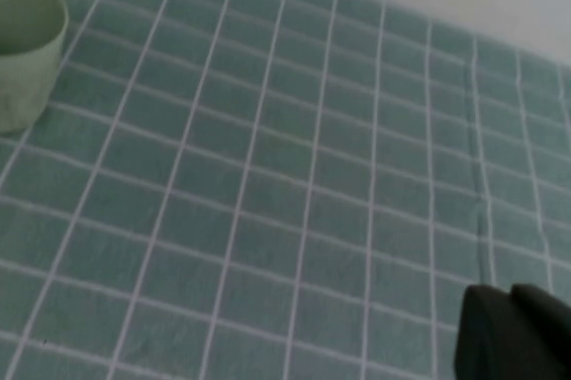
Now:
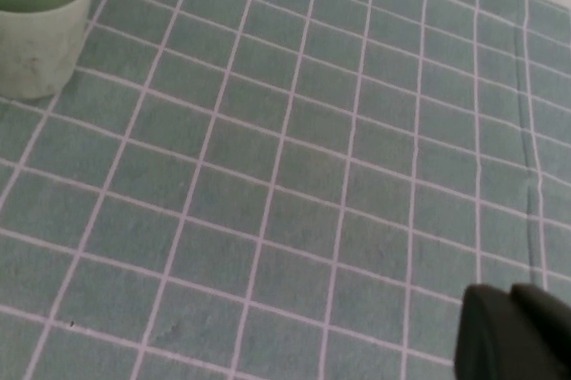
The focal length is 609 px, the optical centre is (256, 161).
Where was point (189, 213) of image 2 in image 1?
[158, 237]
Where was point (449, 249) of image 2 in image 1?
[405, 268]
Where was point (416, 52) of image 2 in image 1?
[373, 87]
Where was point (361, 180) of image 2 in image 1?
[322, 205]
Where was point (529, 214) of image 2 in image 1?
[479, 236]
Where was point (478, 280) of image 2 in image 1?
[432, 296]
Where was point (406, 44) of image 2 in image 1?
[363, 80]
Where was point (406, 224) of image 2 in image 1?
[365, 246]
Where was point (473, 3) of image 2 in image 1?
[425, 43]
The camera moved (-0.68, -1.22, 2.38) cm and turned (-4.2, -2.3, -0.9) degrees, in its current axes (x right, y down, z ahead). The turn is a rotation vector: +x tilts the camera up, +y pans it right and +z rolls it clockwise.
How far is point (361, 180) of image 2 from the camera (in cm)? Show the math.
Same point in image 1: (322, 205)
Lens distortion: small
Without the rotation = (322, 205) rotated by (4.2, 2.3, 0.9) degrees = (346, 162)
Parallax in y = 162 − 180 = -18 px
Pixels from centre = 162 − 161 = 1 px
Depth = (focal length × move down − pixels from centre × move ahead) ÷ parallax = (609 × (-1.22) − 1 × 2.38) ÷ (-18) = (-742.98 − 2.38) ÷ (-18) = -745.36 ÷ (-18) = 41.4 cm
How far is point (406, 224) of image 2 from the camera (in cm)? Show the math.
Same point in image 1: (365, 246)
Lens distortion: small
Without the rotation = (365, 246) rotated by (4.2, 2.3, 0.9) degrees = (388, 203)
Parallax in y = 203 − 224 = -21 px
Pixels from centre = 203 − 161 = 42 px
Depth = (focal length × move down − pixels from centre × move ahead) ÷ parallax = (609 × (-1.22) − 42 × 2.38) ÷ (-21) = (-742.98 − 99.96) ÷ (-21) = -842.94 ÷ (-21) = 40.1 cm
